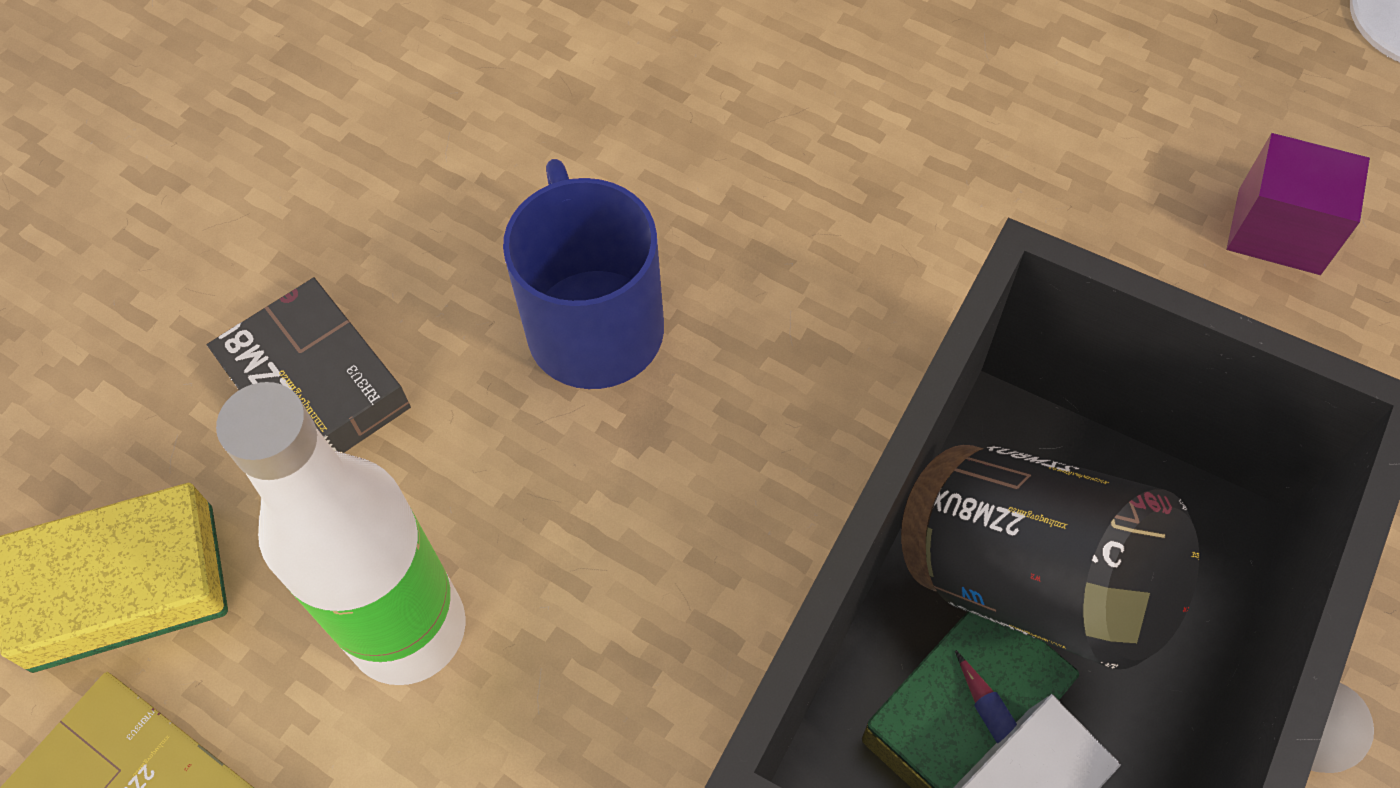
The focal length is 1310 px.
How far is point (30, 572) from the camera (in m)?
0.64
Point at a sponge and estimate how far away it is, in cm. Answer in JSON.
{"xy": [942, 703], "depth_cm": 59.5}
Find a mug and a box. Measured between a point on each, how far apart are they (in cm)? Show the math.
Mug: pixel (586, 262), depth ≈ 73.8 cm
Box: pixel (314, 364), depth ≈ 69.5 cm
Difference across the image ≈ 15.3 cm
Depth difference = 73.8 - 69.5 = 4.3 cm
Straight-line distance = √(difference across the image² + depth difference²) = √(15.3² + 4.3²) = 15.9 cm
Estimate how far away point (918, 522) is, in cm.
58.8
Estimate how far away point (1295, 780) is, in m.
0.50
